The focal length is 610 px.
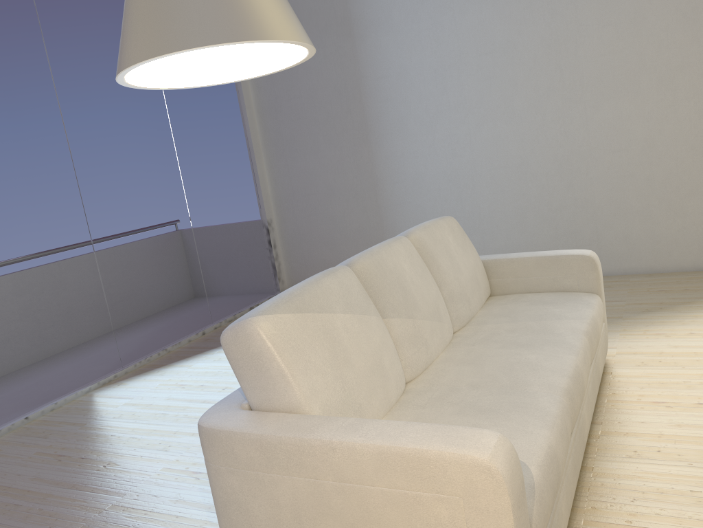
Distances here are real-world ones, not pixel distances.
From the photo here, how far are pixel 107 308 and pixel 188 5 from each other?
13.7 ft

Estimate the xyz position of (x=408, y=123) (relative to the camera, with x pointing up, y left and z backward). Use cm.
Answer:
(120, -49, -520)

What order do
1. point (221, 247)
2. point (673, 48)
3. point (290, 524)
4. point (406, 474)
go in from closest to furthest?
1. point (406, 474)
2. point (290, 524)
3. point (673, 48)
4. point (221, 247)

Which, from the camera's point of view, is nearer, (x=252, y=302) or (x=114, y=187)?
(x=114, y=187)

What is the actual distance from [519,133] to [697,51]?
51.0 inches

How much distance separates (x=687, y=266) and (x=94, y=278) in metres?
4.25

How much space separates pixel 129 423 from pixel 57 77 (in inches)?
91.3

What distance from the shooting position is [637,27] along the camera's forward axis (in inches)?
169

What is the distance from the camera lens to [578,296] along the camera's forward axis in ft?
9.87

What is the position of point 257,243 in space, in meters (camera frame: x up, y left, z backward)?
(0.20, 0.90, -5.81)

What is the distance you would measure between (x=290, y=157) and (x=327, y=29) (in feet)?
3.91

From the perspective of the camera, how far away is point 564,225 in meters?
4.82

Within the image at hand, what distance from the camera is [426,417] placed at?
6.31 feet

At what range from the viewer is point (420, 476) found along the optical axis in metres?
1.38

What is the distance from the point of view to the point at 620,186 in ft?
15.0

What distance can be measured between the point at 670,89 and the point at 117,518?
4309 mm

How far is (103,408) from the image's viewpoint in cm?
367

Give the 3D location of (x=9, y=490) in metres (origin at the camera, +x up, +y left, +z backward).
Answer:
(-1.04, 1.57, -2.79)

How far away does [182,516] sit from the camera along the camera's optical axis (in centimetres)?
232

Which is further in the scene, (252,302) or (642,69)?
(252,302)

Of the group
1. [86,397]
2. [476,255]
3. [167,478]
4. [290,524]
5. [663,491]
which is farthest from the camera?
[86,397]

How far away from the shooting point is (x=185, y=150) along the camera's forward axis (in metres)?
5.03

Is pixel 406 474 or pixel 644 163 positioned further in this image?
pixel 644 163
